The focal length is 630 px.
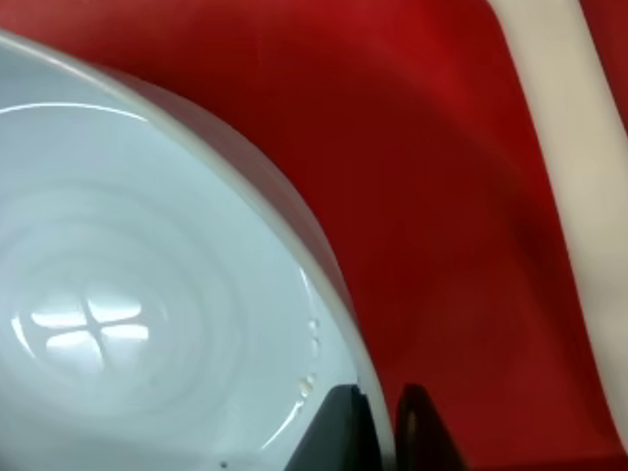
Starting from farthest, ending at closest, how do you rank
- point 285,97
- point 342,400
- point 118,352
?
point 118,352, point 285,97, point 342,400

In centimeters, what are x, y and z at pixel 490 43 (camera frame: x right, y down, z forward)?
(3.0, -3.3, 10.2)

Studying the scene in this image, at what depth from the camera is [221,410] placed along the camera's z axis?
0.130m

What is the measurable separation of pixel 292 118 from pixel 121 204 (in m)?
0.035

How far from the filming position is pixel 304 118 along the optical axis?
0.110 metres

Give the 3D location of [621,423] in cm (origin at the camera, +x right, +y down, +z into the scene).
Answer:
(6.2, 3.8, 12.1)

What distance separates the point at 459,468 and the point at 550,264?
0.060 metres

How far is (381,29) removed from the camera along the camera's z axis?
10.3 cm

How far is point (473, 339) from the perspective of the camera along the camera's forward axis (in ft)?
0.405

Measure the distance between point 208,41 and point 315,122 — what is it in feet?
0.074

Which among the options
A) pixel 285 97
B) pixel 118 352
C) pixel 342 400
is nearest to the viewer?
pixel 342 400

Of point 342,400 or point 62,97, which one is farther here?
point 62,97

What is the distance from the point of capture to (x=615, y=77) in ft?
0.334

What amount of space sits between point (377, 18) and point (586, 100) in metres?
0.037

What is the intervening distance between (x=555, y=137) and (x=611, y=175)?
0.012 m

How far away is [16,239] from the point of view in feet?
0.410

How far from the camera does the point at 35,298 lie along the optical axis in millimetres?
130

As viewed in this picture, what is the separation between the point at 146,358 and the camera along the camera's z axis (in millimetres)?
130

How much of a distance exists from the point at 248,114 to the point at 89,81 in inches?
1.07

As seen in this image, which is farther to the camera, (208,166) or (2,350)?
(2,350)

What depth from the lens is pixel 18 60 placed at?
10.9 cm

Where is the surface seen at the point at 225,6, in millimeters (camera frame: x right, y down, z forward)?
(-15, -38, 104)

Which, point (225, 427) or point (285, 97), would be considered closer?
point (285, 97)
